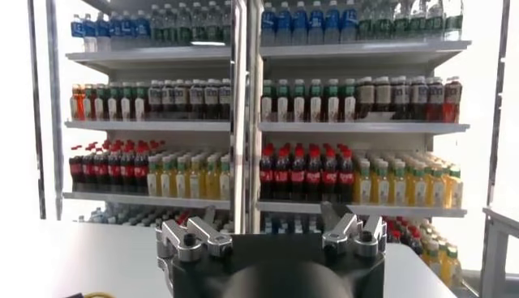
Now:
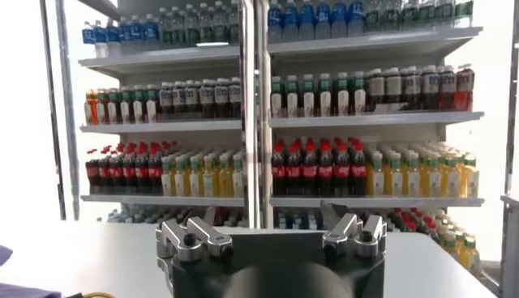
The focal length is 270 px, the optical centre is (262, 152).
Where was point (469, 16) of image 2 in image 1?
[459, 30]
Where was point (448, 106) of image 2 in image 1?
[436, 117]
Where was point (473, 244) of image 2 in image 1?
[455, 254]
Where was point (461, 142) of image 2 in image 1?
[447, 153]
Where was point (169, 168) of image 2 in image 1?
[156, 167]
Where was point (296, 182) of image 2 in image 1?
[283, 187]
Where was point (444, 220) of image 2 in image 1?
[428, 229]
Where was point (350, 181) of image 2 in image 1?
[337, 188]
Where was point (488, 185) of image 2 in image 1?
[471, 196]
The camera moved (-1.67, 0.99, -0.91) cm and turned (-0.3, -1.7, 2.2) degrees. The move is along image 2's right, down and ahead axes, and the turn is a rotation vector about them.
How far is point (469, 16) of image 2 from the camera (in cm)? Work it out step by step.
Match in image 1: (459, 30)
Lens distortion: small
With the camera's turn undone = (459, 30) rotated by (0.3, 1.7, -2.2) degrees = (467, 18)
Parallax in x = 467 - 469 = -2 px, too small to triangulate
Estimated depth ≈ 110.7 cm
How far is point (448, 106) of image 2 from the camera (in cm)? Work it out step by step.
Match in image 1: (436, 117)
Lens distortion: small
With the camera's turn undone = (436, 117) rotated by (0.3, 1.7, -2.2) degrees = (446, 108)
Parallax in x = 446 - 448 = -2 px, too small to triangulate
Estimated depth ≈ 112.9 cm
